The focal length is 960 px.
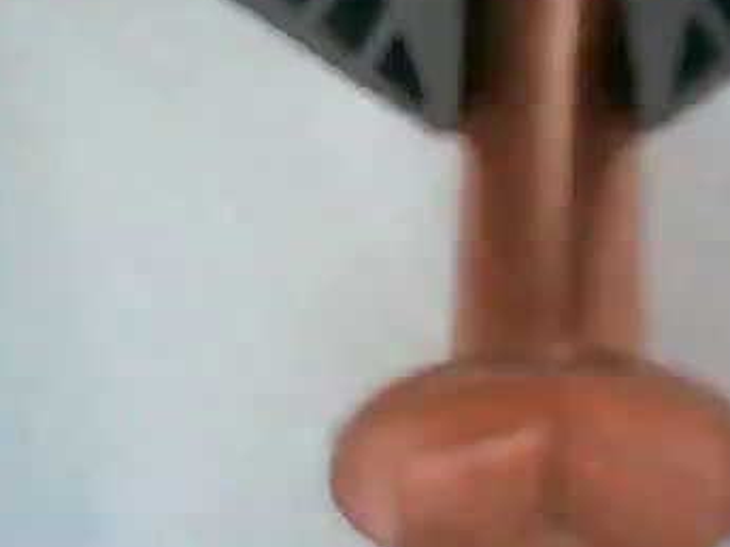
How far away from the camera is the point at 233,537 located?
16.5cm

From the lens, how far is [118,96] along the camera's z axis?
0.132m

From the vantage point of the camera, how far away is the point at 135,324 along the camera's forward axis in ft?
0.482

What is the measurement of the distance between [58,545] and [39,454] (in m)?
0.019

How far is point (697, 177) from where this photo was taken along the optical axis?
0.141 meters

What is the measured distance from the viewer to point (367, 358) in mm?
151

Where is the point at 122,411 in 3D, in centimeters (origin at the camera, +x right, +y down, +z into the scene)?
(-3.9, 2.3, 15.3)

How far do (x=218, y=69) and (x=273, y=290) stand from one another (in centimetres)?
3.4

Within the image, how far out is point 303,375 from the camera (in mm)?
152

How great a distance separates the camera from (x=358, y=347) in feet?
0.492

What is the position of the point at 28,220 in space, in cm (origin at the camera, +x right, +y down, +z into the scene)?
(-5.0, -0.8, 13.9)

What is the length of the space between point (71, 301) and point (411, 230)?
53 millimetres

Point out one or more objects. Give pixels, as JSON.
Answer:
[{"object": "copper bolt", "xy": [543, 503]}]

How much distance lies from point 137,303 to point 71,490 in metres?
0.038

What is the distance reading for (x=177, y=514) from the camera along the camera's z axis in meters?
0.162
